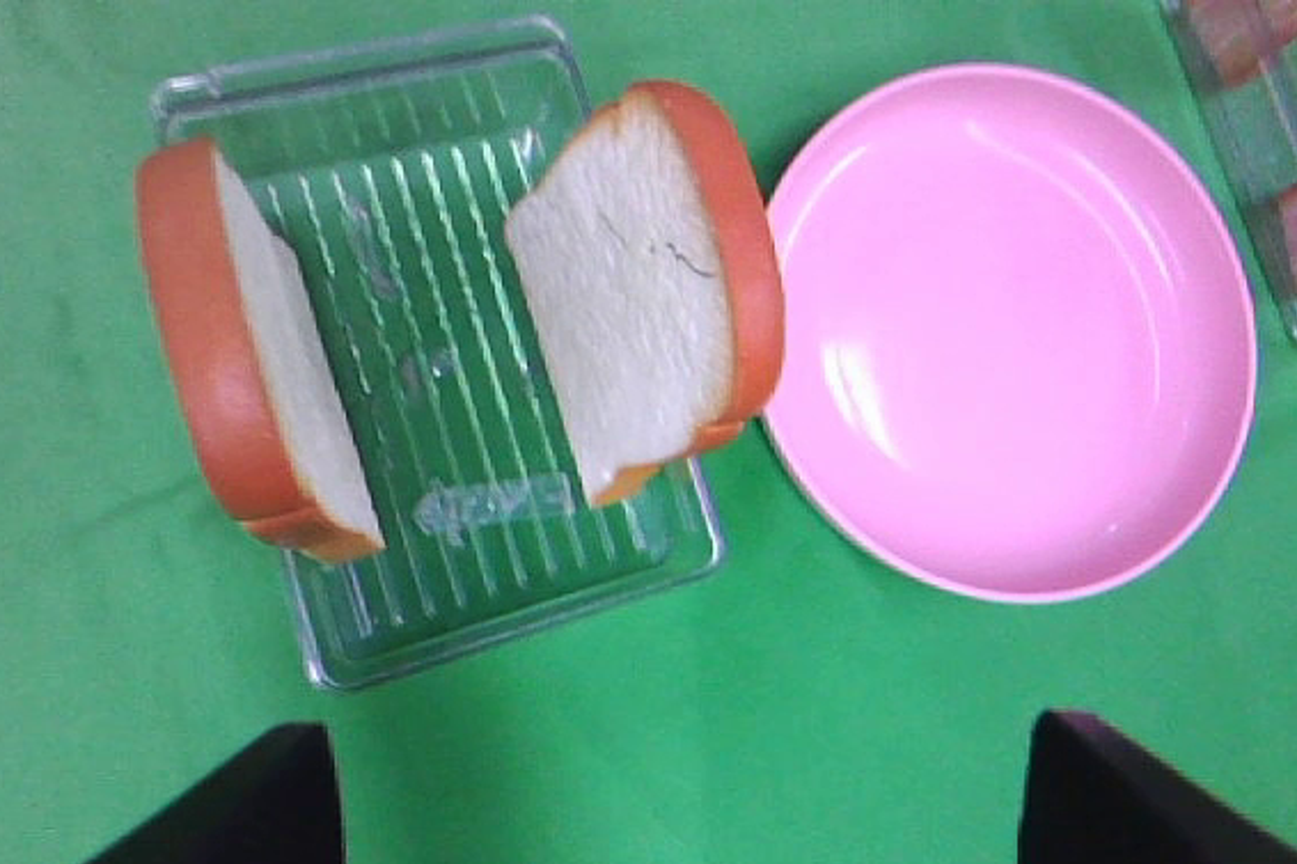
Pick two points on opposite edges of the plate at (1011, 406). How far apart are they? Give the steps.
Real size: about 20.3 cm
Edges: (1006, 599), (1017, 67)
Apparent size = sqrt((1017 - 1006)^2 + (599 - 67)^2) = 532 px
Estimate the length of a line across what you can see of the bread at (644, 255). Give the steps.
Real size: about 10.1 cm
Edges: (600, 110), (703, 447)
Apparent size = sqrt((703 - 600)^2 + (447 - 110)^2) = 352 px
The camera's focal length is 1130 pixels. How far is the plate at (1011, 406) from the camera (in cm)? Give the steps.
Depth = focal length * real size / apparent size = 1130 * 20.3 / 532 = 43.1 cm
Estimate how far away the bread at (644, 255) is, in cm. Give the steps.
Depth = focal length * real size / apparent size = 1130 * 10.1 / 352 = 32.4 cm
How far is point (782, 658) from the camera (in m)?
0.42
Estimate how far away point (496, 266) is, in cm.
40.9
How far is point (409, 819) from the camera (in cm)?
37.8
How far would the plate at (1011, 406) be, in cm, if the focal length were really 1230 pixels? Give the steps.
Depth = focal length * real size / apparent size = 1230 * 20.3 / 532 = 46.9 cm
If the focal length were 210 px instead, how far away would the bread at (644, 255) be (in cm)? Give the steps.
Depth = focal length * real size / apparent size = 210 * 10.1 / 352 = 6.0 cm
